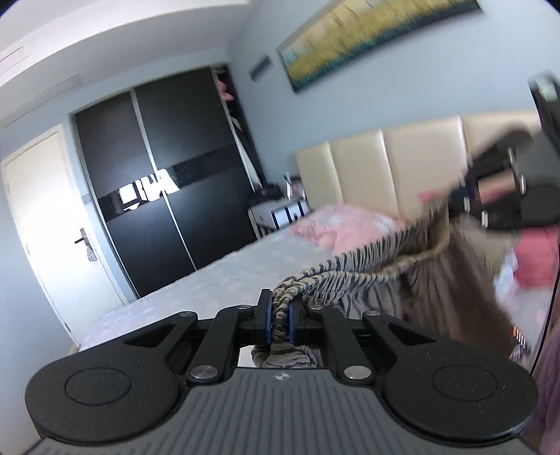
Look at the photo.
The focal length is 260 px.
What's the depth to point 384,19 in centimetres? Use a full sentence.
Along the camera's viewing axis, point 384,19 is 87.4 centimetres out.
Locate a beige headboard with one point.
368,172
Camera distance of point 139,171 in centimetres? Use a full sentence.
The scene depth at point 139,171 is 223.1 centimetres.
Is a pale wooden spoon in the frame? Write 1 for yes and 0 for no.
0
